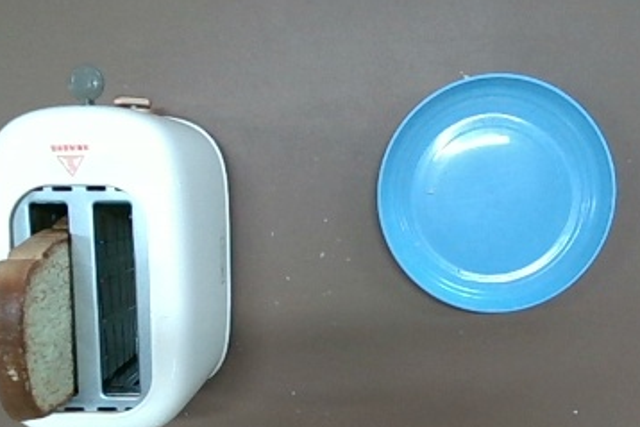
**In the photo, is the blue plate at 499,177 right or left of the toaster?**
Right.

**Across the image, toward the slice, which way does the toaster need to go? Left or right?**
Left.

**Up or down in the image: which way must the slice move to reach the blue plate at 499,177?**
Up.

